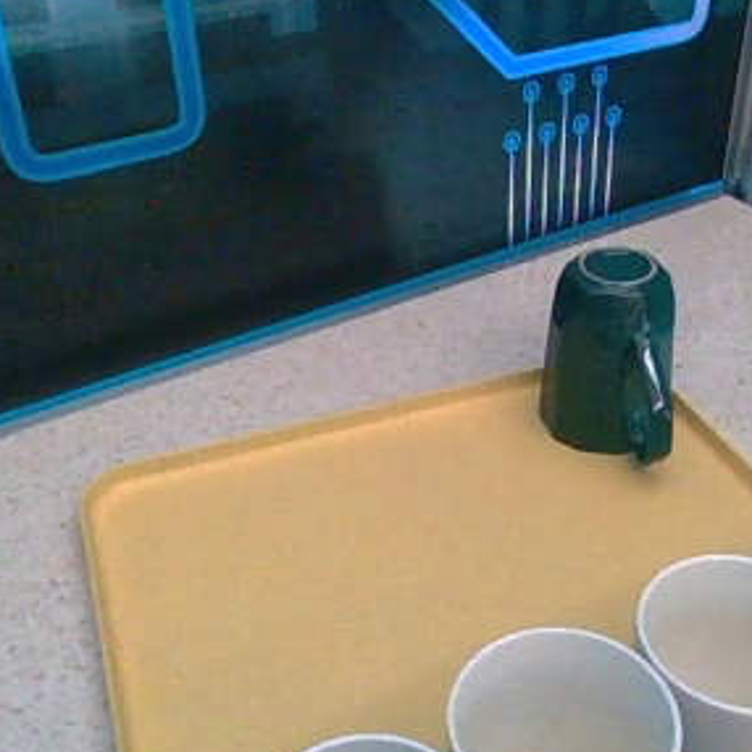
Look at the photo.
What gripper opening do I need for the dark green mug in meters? 0.074
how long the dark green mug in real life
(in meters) 0.125
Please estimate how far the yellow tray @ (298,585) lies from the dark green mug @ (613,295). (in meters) 0.240
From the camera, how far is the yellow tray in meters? 0.549
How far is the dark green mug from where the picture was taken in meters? 0.591
